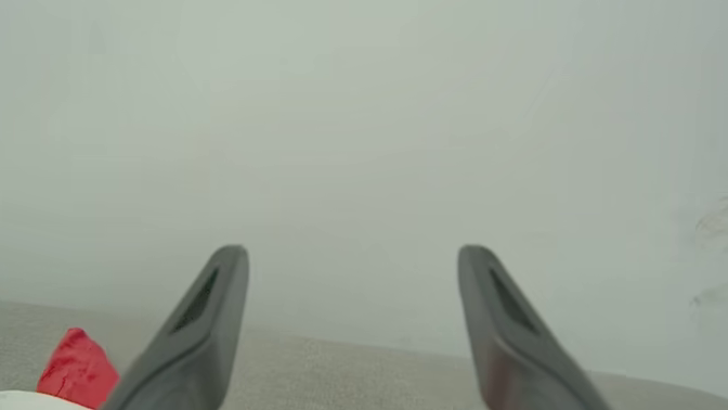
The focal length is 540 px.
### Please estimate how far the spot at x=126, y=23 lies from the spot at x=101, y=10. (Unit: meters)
Just about 0.033 meters.

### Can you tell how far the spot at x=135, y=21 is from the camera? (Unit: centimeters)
The spot at x=135, y=21 sits about 61.4 centimeters away.

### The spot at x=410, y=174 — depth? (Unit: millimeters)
It's roughly 631 millimeters from the lens.

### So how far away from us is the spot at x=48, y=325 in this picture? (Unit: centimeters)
Depth: 46.3 centimeters.

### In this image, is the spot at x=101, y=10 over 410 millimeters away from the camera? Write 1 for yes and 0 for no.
1

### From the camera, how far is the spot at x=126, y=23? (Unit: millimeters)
Around 615 millimeters.

